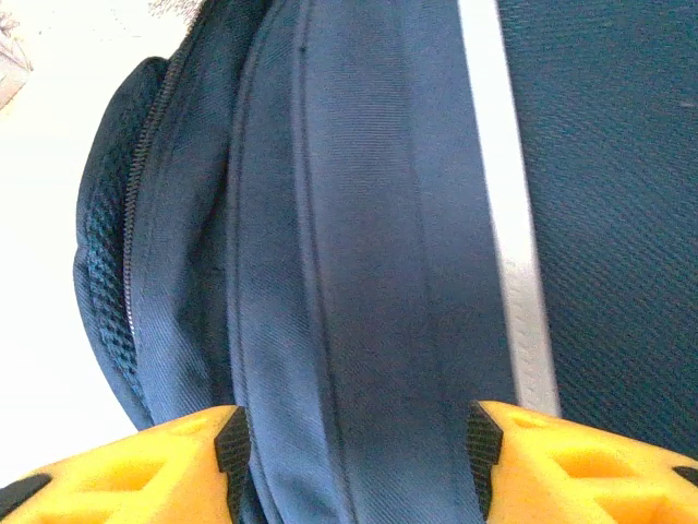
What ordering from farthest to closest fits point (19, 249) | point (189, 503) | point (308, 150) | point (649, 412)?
point (19, 249), point (308, 150), point (649, 412), point (189, 503)

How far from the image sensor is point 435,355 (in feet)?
0.36

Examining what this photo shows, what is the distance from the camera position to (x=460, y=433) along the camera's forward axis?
0.351ft

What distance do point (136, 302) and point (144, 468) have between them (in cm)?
7.0

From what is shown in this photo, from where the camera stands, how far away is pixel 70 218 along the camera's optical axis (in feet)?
0.73

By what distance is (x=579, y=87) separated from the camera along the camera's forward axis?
0.11 meters

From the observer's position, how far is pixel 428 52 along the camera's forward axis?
0.387ft

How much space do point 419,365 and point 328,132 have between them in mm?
68

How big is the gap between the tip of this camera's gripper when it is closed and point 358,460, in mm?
26

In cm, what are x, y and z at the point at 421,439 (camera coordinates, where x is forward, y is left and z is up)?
(11.0, -1.8, -4.6)

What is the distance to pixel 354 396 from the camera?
0.372ft

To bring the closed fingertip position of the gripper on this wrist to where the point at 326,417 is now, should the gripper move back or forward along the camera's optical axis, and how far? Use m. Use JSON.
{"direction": "forward", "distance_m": 0.021}

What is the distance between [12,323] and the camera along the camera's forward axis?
218 mm

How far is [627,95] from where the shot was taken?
10.6 cm

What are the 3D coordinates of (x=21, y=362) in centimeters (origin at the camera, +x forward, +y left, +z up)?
(21.4, 16.8, -5.1)

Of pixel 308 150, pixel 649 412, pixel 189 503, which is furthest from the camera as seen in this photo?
pixel 308 150

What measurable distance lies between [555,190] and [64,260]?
0.23m

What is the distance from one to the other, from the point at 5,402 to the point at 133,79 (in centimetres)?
17.5

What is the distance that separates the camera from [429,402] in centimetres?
11.0

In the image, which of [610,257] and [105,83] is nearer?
[610,257]

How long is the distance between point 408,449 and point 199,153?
0.11m

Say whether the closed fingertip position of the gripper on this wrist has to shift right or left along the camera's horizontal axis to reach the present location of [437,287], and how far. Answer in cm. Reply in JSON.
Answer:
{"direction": "right", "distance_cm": 2.1}

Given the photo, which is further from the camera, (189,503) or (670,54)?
(670,54)

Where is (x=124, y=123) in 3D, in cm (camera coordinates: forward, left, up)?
(15.1, 8.1, 4.9)

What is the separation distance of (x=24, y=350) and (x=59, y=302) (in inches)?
1.17

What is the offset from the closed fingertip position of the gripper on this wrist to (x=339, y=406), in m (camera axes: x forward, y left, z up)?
(0.020, 0.005, -0.003)

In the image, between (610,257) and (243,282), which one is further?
(243,282)
